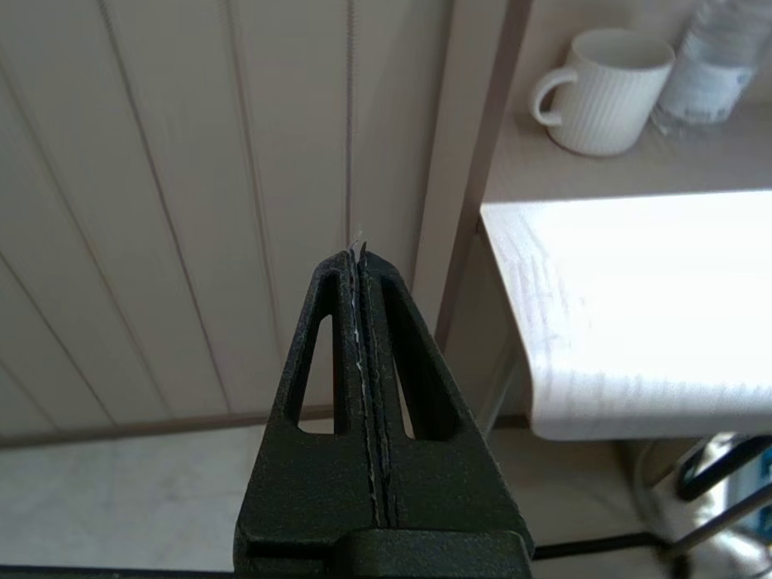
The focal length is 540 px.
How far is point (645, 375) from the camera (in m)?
0.398
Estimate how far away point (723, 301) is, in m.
0.413
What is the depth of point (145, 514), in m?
1.108
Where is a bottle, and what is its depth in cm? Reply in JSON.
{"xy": [741, 14], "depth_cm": 50.0}
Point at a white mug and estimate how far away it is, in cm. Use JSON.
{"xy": [609, 80], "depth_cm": 49.8}
